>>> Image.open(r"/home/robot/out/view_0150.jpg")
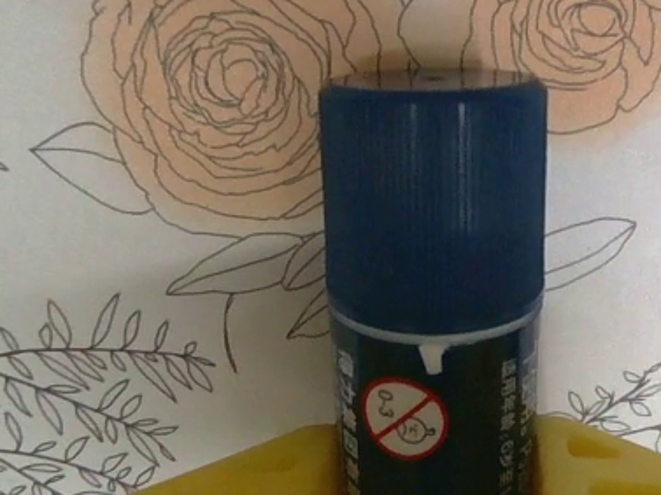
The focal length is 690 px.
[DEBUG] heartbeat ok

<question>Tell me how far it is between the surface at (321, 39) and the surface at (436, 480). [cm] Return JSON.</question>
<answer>{"estimate_cm": 5.4}</answer>
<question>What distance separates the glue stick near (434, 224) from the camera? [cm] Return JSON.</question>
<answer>{"estimate_cm": 6.8}</answer>
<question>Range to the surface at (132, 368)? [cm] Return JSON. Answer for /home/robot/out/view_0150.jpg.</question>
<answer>{"estimate_cm": 10.2}</answer>
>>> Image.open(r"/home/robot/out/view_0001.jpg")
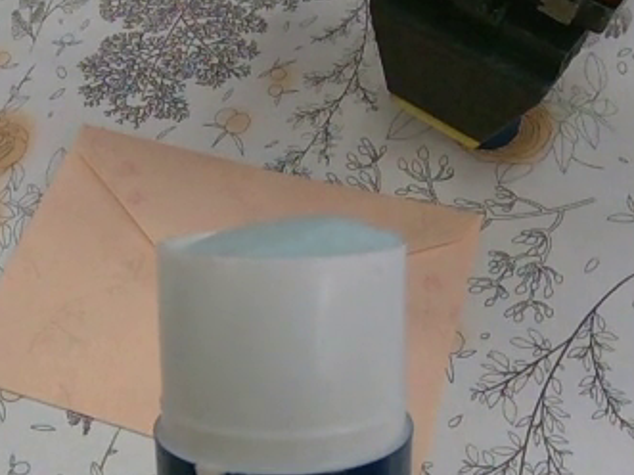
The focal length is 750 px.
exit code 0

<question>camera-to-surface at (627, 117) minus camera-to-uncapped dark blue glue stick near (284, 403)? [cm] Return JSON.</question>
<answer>{"estimate_cm": 24.2}</answer>
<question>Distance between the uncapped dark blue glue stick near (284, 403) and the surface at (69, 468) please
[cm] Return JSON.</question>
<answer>{"estimate_cm": 19.3}</answer>
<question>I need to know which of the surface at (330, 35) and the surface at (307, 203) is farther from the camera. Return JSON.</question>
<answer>{"estimate": "surface at (330, 35)"}</answer>
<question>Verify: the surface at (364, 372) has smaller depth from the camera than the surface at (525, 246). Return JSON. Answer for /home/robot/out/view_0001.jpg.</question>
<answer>{"estimate": true}</answer>
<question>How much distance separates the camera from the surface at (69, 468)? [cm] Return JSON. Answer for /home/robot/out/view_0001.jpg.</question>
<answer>{"estimate_cm": 22.8}</answer>
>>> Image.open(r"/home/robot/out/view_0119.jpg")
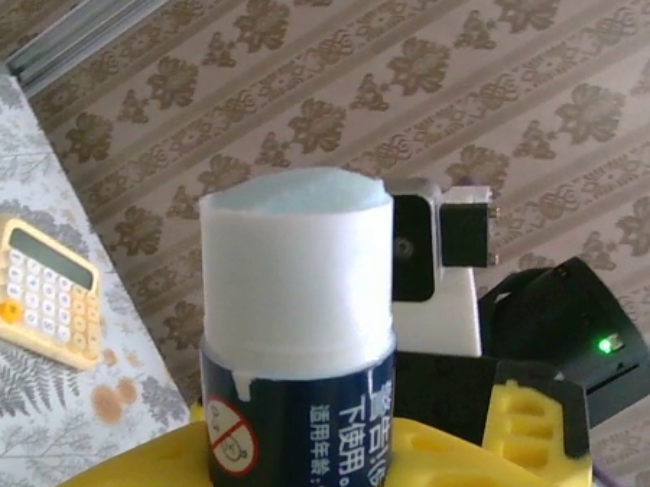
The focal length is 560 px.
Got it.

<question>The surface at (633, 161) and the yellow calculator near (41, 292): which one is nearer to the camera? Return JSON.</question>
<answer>{"estimate": "yellow calculator near (41, 292)"}</answer>
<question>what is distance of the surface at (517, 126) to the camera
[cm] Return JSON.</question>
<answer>{"estimate_cm": 65.1}</answer>
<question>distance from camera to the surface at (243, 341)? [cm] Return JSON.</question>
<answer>{"estimate_cm": 6.3}</answer>
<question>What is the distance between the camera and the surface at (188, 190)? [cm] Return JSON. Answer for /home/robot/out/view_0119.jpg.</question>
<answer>{"estimate_cm": 71.4}</answer>
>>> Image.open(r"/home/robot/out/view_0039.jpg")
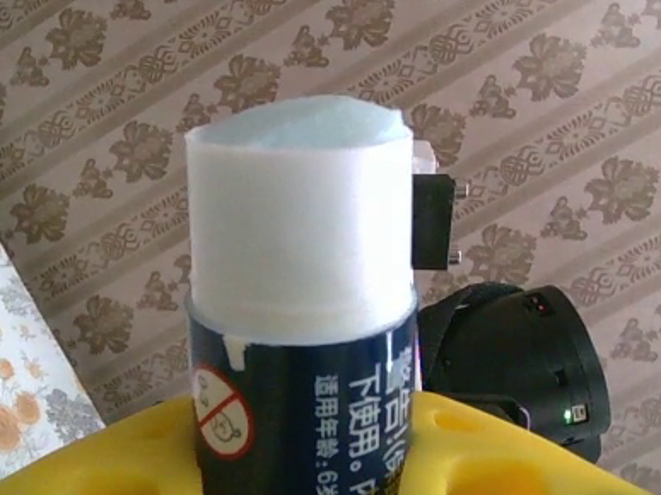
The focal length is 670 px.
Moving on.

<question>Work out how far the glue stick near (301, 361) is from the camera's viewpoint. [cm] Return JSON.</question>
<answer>{"estimate_cm": 6.5}</answer>
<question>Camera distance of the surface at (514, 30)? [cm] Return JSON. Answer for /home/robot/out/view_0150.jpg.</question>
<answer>{"estimate_cm": 8.3}</answer>
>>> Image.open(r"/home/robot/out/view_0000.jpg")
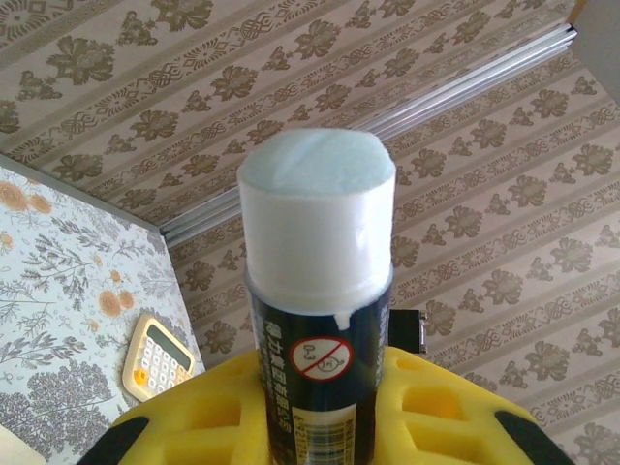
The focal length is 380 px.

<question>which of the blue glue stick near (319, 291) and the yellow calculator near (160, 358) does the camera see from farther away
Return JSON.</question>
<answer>{"estimate": "yellow calculator"}</answer>
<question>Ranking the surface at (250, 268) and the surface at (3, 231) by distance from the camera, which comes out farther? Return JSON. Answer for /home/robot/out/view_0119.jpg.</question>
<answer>{"estimate": "surface at (3, 231)"}</answer>
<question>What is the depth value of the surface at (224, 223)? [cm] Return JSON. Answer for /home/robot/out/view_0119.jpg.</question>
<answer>{"estimate_cm": 6.2}</answer>
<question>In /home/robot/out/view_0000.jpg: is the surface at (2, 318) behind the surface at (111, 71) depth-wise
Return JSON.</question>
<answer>{"estimate": false}</answer>
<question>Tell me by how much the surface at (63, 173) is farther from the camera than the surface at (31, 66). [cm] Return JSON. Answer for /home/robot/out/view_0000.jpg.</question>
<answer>{"estimate_cm": 16.1}</answer>
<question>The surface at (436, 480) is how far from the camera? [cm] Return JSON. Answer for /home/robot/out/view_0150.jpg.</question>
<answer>{"estimate_cm": 7.7}</answer>
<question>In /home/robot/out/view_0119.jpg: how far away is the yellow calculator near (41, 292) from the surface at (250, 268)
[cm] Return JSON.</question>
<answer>{"estimate_cm": 49.6}</answer>
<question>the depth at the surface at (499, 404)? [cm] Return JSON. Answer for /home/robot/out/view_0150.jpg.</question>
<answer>{"estimate_cm": 7.5}</answer>
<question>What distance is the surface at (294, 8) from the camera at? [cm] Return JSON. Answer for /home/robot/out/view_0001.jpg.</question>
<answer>{"estimate_cm": 34.0}</answer>
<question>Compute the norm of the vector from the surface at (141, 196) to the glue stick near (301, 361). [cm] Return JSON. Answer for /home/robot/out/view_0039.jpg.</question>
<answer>{"estimate_cm": 67.4}</answer>
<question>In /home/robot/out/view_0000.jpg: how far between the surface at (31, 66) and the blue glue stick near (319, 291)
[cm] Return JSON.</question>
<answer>{"estimate_cm": 51.2}</answer>
